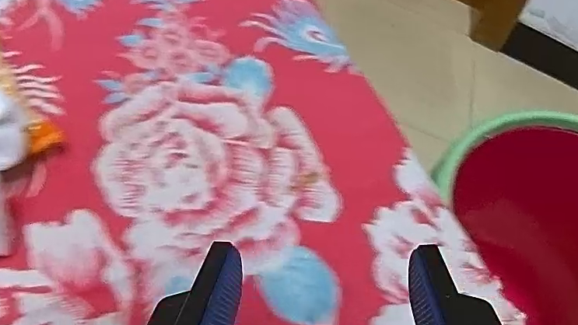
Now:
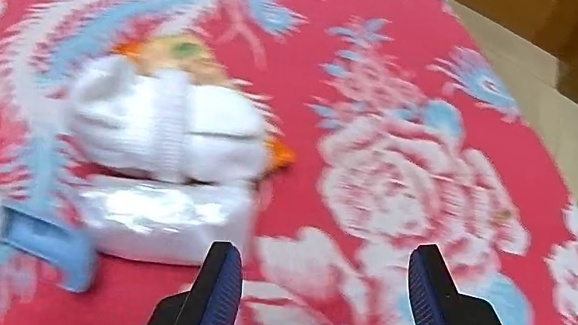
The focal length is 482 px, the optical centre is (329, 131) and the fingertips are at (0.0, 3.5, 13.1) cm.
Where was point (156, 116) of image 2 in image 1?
out of view
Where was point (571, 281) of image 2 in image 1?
[399, 248]
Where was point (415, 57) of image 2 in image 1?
[228, 15]
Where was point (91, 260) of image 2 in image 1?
out of view
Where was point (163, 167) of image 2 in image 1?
out of view
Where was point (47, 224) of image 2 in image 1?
out of view
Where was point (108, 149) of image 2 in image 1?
out of view
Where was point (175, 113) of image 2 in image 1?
out of view
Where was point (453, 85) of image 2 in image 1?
[269, 40]
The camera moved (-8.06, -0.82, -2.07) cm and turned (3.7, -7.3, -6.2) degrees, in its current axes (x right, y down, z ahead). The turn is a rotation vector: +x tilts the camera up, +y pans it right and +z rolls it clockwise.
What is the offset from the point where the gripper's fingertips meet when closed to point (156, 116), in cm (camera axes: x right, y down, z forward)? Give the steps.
Same point in image 1: out of view, so can't triangulate
Estimated depth ≈ 18.0 cm
Right of the camera ≈ -6.8 cm
Down from the camera ≈ -0.6 cm
From the fingertips = (right, down, depth) − fingertips = (-6.8, -0.6, 18.0) − (0.0, 3.5, 13.1) = (-6.8, -4.1, 4.9) cm
Between the fingers? no
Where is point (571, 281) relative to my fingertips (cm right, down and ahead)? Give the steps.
Same point in image 1: (399, 248)
Lens distortion: too large to triangulate
Estimated depth ≈ 23.6 cm
Right of the camera ≈ 13.5 cm
Down from the camera ≈ 8.4 cm
From the fingertips = (right, down, depth) − fingertips = (13.5, 8.4, 23.6) − (0.0, 3.5, 13.1) = (13.5, 4.9, 10.5) cm
Between the fingers? no
